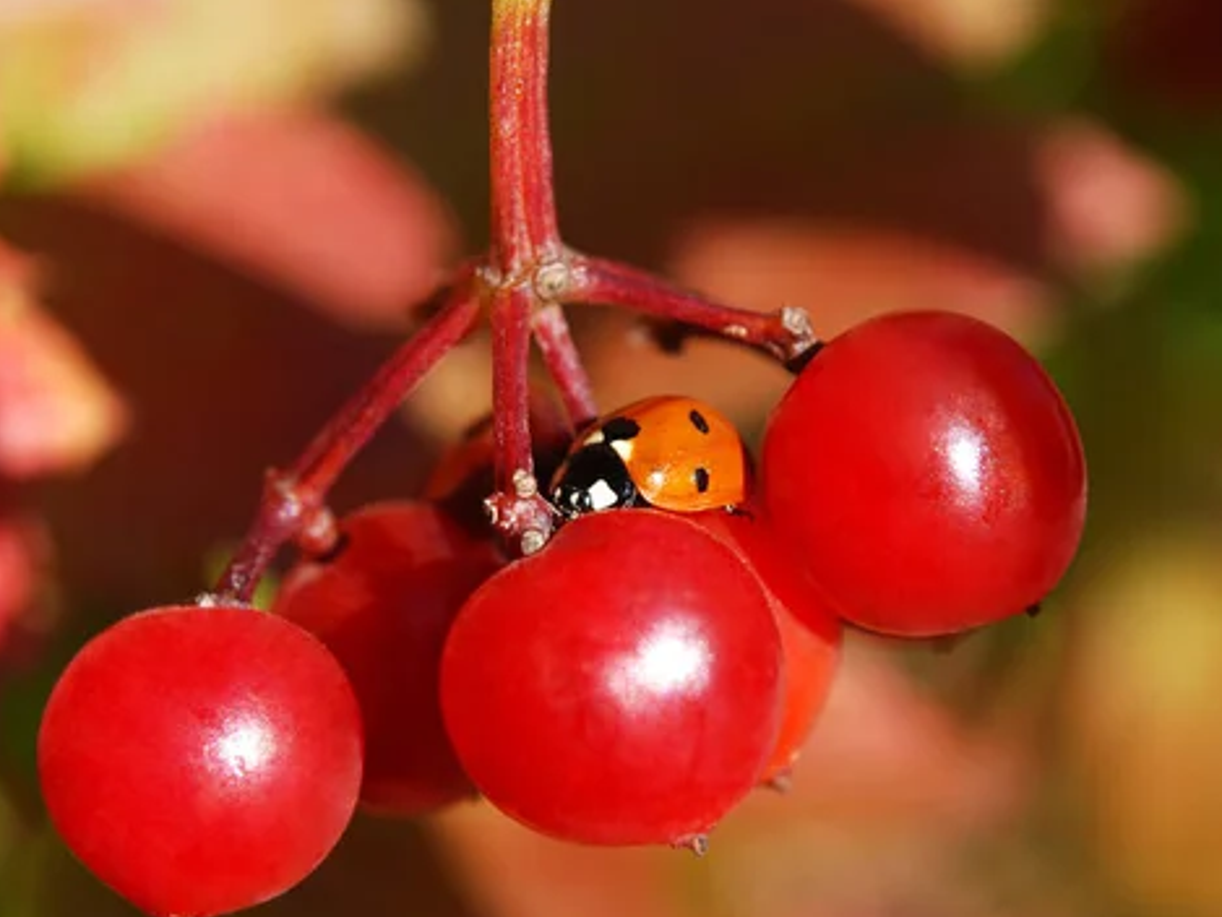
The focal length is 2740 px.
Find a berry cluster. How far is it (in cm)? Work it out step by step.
Pixel: (571, 626)
Opposite edges: (56, 821), (1072, 438)
Span in the image = √((1072 − 56)² + (821 − 438)²) = 1086 px
Real span ≈ 3.2 cm
Depth = focal length × real span / span in the image = 2740 × 3.2 / 1086 = 8.1 cm
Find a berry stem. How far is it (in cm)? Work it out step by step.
Pixel: (337, 451)
Opposite edges: (217, 603), (470, 293)
Span in the image = √((470 − 217)² + (603 − 293)²) = 400 px
Real span ≈ 1.2 cm
Depth = focal length × real span / span in the image = 2740 × 1.2 / 400 = 8.2 cm
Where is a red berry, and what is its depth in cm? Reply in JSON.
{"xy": [616, 681], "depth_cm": 7.5}
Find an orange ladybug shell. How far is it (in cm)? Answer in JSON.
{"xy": [676, 451], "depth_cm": 8.3}
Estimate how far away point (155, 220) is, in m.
0.123
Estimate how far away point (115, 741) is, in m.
0.079
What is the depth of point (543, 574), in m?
0.077
